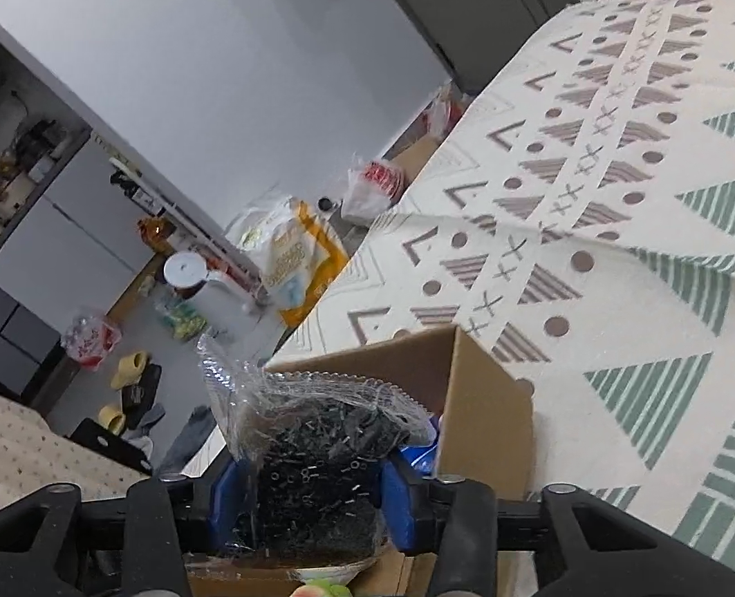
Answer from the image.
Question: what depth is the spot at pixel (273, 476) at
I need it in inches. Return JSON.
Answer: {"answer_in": 4.8}

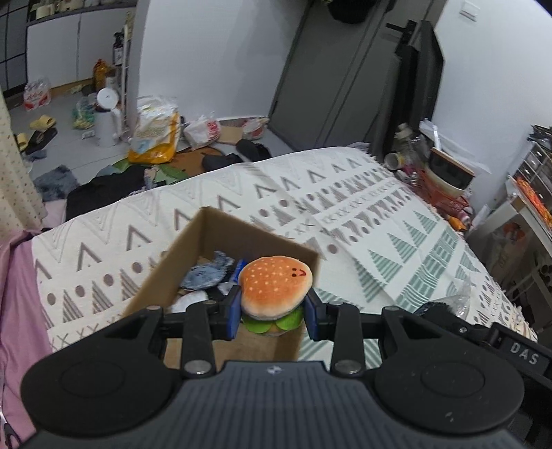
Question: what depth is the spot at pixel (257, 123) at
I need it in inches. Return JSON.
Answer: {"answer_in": 57.6}

